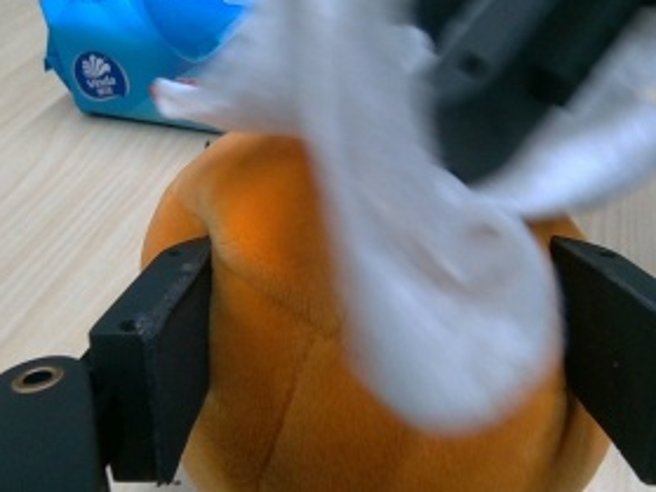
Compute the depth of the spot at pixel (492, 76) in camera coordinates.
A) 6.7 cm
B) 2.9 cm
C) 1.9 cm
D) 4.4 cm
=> A) 6.7 cm
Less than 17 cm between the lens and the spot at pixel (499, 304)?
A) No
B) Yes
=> B) Yes
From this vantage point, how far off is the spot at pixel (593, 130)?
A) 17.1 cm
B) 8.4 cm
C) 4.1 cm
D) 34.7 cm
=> B) 8.4 cm
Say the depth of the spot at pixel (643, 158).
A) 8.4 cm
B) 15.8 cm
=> A) 8.4 cm
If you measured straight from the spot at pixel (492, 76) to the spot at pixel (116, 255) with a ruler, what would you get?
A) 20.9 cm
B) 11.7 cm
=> A) 20.9 cm
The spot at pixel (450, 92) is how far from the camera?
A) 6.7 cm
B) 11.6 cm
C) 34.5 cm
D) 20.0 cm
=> A) 6.7 cm
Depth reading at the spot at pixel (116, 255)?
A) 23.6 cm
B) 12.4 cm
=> A) 23.6 cm
